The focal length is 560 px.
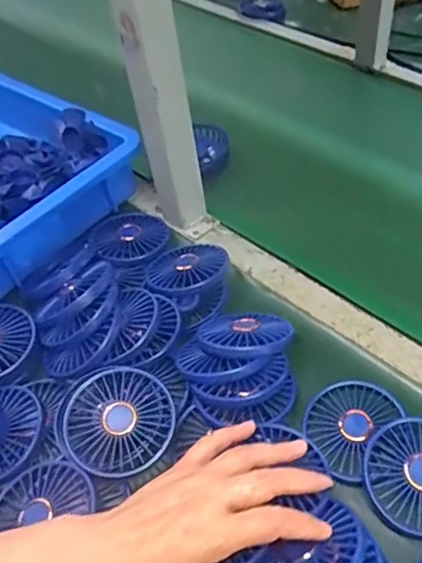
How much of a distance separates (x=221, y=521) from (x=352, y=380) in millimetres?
184

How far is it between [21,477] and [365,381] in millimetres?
295

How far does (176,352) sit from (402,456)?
0.219 m

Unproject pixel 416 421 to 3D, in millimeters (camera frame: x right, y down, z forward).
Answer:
(169, 114, 447)

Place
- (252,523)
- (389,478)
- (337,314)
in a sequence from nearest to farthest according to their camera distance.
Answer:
1. (252,523)
2. (389,478)
3. (337,314)

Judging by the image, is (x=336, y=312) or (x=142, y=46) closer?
(x=142, y=46)

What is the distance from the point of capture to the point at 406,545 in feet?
1.392

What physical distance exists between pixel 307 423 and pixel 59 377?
23.0 cm

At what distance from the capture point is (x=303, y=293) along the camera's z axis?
1.887ft

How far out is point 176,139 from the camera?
1.896 feet

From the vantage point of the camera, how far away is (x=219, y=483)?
38.7cm

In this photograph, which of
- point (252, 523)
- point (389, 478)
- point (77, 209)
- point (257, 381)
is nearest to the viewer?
point (252, 523)

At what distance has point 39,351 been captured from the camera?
0.545m

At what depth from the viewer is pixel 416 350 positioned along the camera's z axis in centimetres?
51.4

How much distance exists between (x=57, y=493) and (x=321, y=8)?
0.973 metres

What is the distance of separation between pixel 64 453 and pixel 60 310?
127mm

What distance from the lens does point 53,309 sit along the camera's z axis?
54.2 cm

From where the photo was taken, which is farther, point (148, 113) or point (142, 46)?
point (148, 113)

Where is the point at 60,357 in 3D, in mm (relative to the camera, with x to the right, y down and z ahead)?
(-136, 69, 536)

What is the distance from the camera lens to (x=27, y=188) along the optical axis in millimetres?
648

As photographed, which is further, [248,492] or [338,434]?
[338,434]

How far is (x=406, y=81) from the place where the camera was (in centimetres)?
85.6

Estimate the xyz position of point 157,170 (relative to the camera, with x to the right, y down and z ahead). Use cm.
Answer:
(-5.9, -12.6, 64.3)
